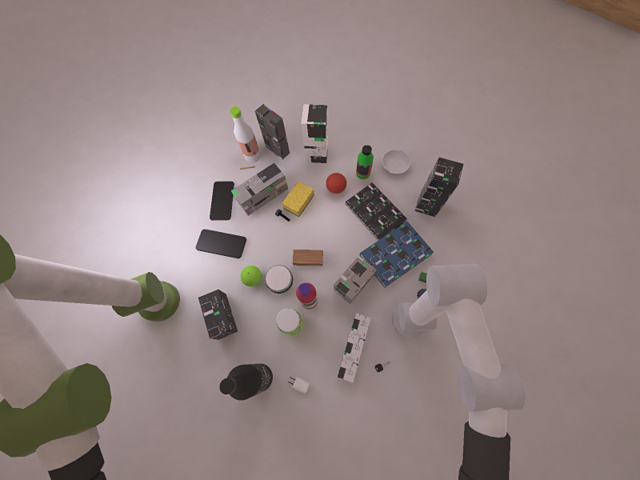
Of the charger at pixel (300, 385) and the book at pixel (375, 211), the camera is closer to the charger.
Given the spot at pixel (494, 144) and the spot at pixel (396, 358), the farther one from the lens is the spot at pixel (494, 144).
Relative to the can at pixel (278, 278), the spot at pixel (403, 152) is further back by 0.15 metres.
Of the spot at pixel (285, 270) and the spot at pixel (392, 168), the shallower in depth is the spot at pixel (285, 270).
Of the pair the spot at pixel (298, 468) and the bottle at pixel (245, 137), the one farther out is the bottle at pixel (245, 137).
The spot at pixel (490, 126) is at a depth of 1.19 metres.
